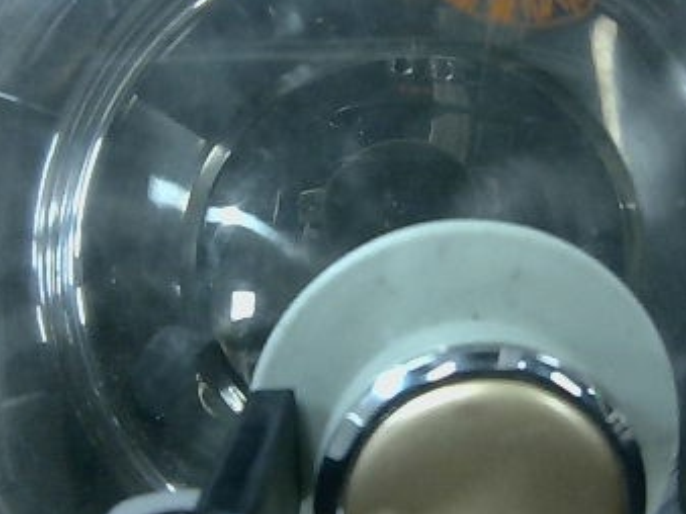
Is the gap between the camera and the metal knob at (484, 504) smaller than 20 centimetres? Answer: yes
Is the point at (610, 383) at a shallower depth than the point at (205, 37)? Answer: yes
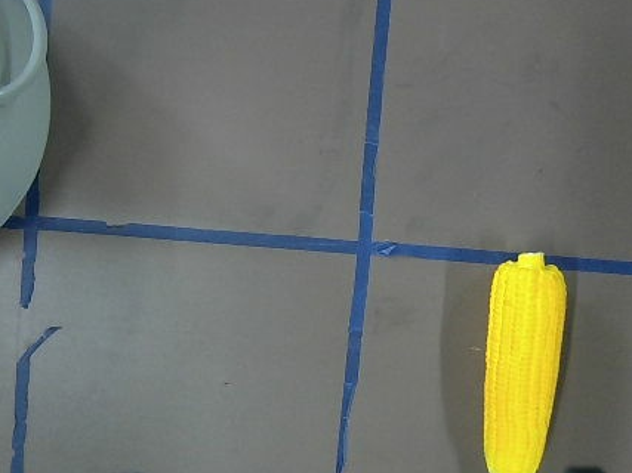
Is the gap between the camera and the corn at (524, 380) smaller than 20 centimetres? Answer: no
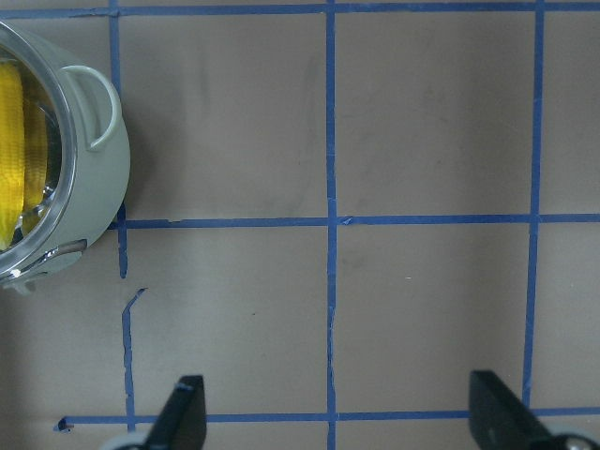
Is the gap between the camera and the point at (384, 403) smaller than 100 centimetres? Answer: yes
